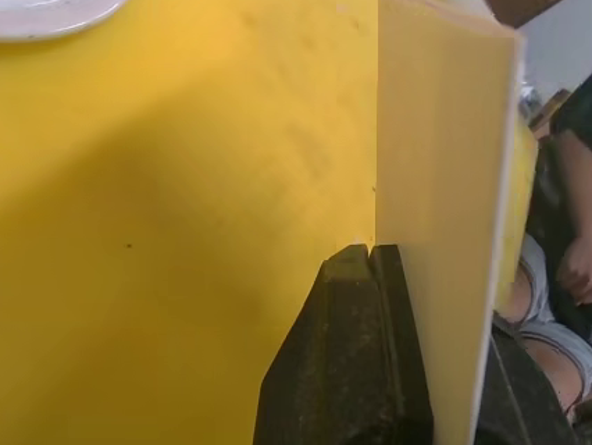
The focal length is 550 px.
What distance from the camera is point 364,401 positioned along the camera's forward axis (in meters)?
0.058

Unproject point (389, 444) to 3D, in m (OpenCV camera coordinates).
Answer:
(0.010, 0.023, 0.056)

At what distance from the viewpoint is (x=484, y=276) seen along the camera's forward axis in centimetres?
4.9

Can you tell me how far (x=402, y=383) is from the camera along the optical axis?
59 millimetres

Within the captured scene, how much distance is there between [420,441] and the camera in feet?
0.186

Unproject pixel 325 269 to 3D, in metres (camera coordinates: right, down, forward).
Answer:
(0.005, 0.007, 0.086)

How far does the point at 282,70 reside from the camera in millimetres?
174

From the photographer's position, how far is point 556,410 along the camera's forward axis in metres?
0.060

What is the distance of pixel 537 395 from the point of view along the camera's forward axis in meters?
0.061

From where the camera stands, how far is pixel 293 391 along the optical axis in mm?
62

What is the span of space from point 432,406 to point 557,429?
14mm

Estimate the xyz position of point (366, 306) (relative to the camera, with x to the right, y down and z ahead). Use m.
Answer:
(0.009, 0.010, 0.069)

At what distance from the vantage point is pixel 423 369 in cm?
6.1
